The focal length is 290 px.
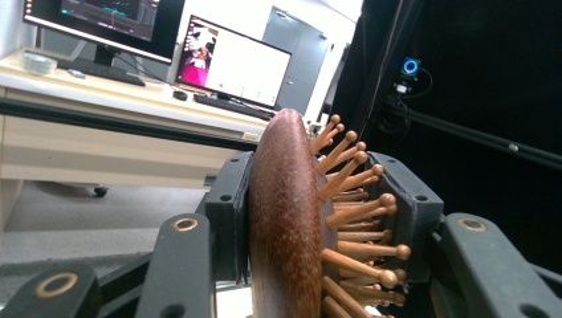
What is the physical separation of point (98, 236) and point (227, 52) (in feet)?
3.785

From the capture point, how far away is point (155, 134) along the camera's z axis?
3.148 ft

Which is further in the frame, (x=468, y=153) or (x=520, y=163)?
(x=468, y=153)

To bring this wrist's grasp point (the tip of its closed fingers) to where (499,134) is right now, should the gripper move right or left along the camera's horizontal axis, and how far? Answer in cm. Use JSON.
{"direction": "right", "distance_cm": 78.8}

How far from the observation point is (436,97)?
1.285m

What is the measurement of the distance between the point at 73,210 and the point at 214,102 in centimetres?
93.1

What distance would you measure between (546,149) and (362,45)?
760mm

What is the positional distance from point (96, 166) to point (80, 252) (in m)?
0.406

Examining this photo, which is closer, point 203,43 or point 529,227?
point 529,227

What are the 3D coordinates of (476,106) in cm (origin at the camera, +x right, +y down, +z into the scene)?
(77.4, -20.9, 113.5)

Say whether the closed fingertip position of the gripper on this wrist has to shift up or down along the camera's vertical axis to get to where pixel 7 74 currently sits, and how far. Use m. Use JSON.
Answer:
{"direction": "up", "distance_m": 0.278}

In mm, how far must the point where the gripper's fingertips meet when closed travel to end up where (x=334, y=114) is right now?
1307

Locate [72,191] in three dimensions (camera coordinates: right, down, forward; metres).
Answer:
(-1.202, 0.186, 1.637)

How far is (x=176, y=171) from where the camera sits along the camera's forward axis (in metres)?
1.395

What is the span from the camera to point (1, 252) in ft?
3.741

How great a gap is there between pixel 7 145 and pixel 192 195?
3.655 feet

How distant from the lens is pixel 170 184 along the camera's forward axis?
1.416 meters

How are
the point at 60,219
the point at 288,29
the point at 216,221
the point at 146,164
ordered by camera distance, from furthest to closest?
the point at 288,29 → the point at 60,219 → the point at 146,164 → the point at 216,221

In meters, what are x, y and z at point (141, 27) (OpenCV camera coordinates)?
(-0.693, -0.651, 1.407)

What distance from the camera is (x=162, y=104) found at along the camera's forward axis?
122.2 centimetres

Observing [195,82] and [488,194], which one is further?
[195,82]

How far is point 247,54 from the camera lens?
1.644 m

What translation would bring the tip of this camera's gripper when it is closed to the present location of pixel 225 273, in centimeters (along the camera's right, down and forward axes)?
(-2.5, 2.4, -3.4)

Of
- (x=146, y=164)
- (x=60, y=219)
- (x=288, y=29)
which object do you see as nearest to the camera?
(x=146, y=164)

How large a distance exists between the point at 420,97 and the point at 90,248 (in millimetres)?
1682

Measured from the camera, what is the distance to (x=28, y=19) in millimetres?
1213

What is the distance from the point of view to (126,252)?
1357mm
